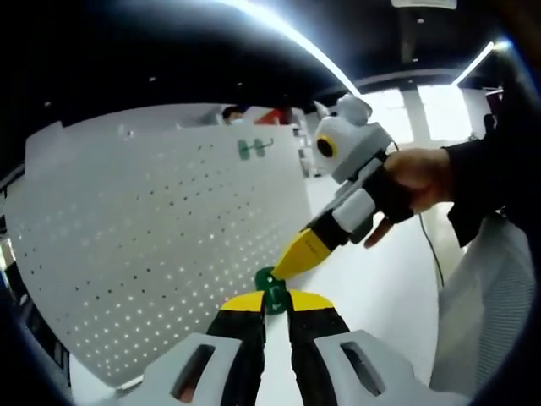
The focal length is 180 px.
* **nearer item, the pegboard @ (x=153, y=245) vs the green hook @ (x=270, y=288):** the green hook
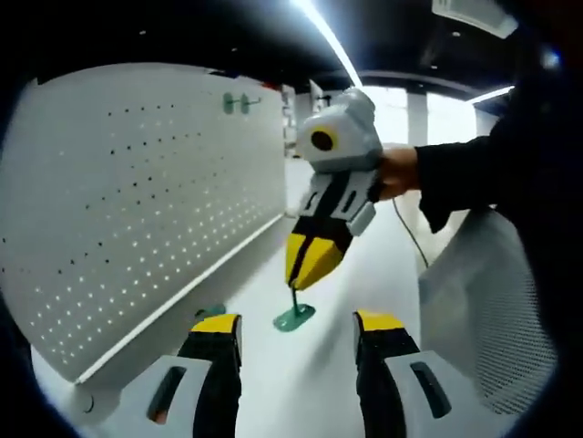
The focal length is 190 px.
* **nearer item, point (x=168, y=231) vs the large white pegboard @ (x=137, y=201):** the large white pegboard @ (x=137, y=201)
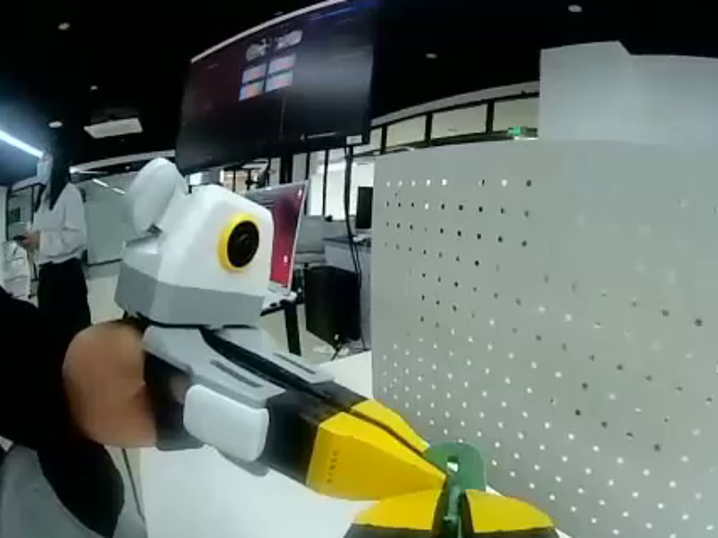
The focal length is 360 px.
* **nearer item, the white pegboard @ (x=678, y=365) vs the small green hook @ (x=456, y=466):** the small green hook
